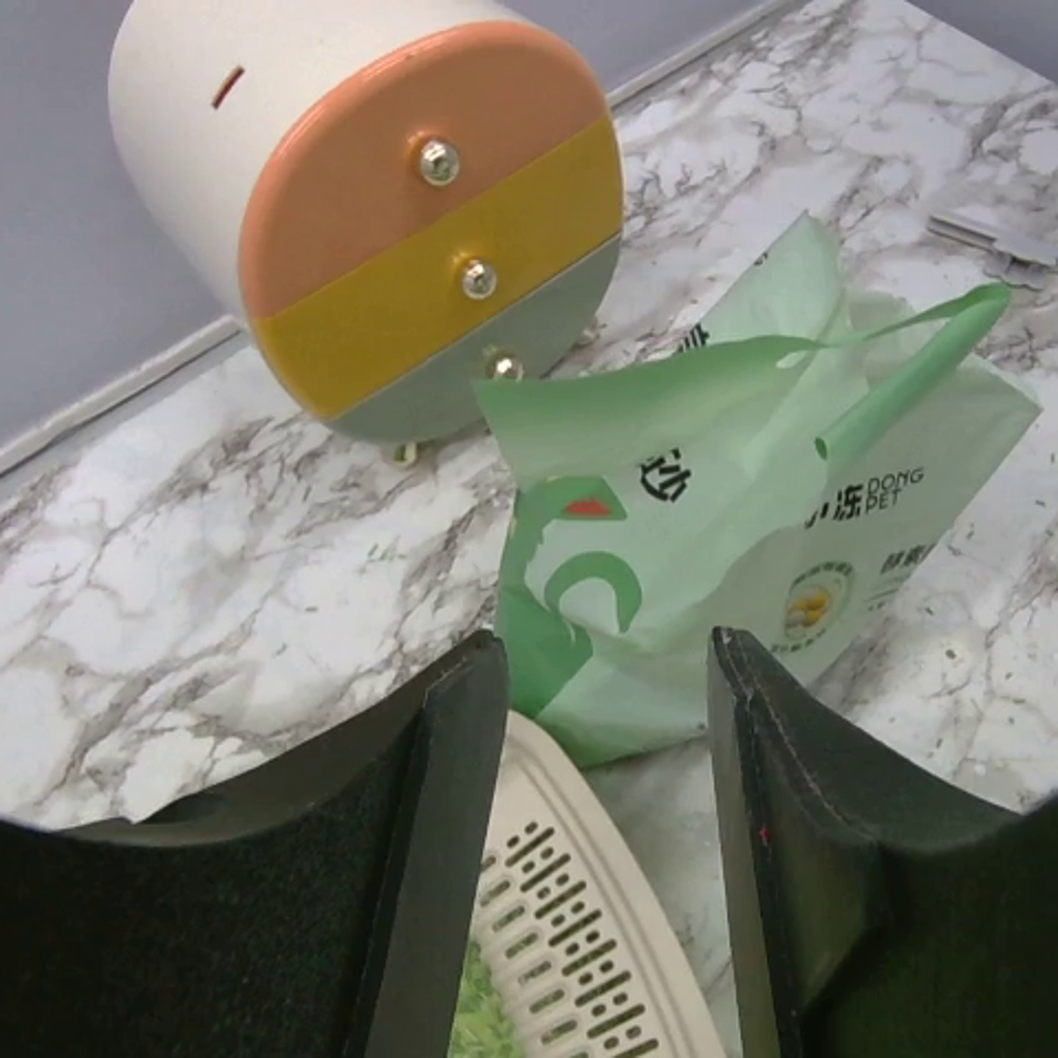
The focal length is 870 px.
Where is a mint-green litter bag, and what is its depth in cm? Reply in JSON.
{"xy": [763, 479], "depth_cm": 32.2}
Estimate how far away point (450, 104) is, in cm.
40.1
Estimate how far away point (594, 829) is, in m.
0.384
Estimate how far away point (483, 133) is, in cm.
42.2
